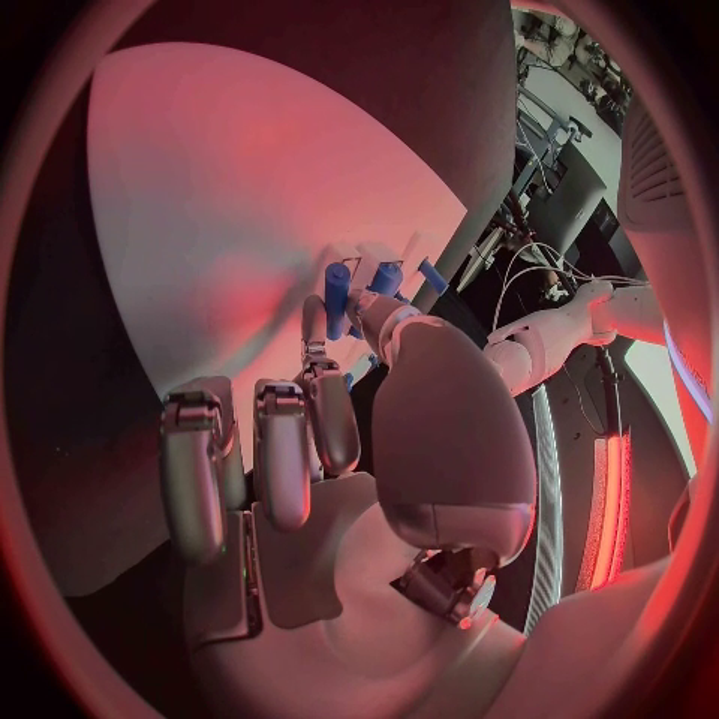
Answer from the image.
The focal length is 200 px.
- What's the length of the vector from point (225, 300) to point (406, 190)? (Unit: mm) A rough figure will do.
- roughly 135 millimetres
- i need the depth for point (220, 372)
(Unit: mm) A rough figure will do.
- roughly 110 millimetres
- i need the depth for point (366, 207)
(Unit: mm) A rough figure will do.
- roughly 113 millimetres
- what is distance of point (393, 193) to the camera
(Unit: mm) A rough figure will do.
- roughly 121 millimetres
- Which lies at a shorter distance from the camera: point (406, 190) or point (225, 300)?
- point (225, 300)
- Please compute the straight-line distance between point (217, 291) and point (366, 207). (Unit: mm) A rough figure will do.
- roughly 93 millimetres
